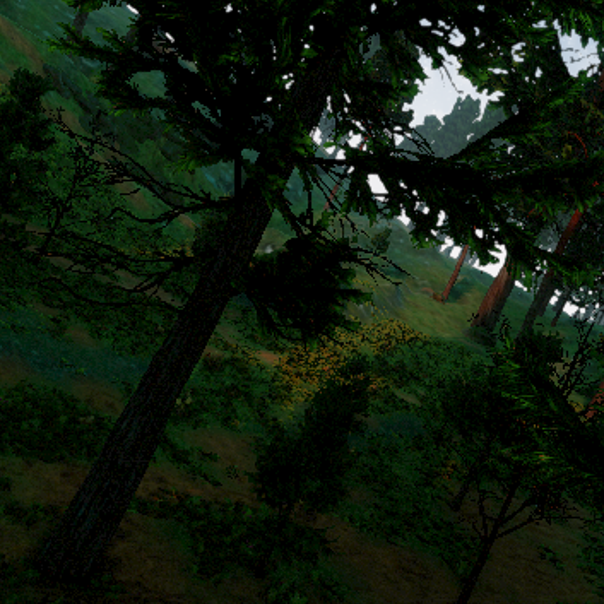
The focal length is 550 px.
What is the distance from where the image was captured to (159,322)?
2321cm

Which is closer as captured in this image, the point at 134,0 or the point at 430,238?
the point at 134,0

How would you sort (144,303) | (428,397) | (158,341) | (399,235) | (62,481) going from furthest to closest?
(399,235) → (428,397) → (158,341) → (62,481) → (144,303)

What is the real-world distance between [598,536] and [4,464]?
18.1 m

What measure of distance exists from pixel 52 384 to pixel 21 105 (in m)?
13.3

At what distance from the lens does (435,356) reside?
3404 centimetres

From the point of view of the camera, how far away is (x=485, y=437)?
23.4 metres

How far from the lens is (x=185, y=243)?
3812 centimetres

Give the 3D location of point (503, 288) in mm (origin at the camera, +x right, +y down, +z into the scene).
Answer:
(16736, -1109, 43544)

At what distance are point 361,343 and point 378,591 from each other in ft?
69.2

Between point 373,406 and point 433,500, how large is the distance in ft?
19.0

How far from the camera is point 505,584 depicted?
39.8ft

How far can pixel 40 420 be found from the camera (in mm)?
12965

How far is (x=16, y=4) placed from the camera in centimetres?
6547

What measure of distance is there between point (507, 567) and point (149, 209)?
32852 mm

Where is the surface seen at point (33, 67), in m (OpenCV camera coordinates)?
(-19.12, -16.80, 46.84)

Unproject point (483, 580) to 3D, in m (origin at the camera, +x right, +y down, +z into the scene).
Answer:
(4.34, 6.72, 11.98)

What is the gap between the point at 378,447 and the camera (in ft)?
62.0

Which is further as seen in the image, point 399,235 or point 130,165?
point 399,235

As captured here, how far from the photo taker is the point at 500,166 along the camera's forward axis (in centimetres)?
584

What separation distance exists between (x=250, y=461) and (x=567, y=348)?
136 feet

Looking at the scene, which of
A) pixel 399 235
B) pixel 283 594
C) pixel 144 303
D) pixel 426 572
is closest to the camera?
pixel 144 303

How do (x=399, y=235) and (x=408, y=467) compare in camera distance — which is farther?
(x=399, y=235)
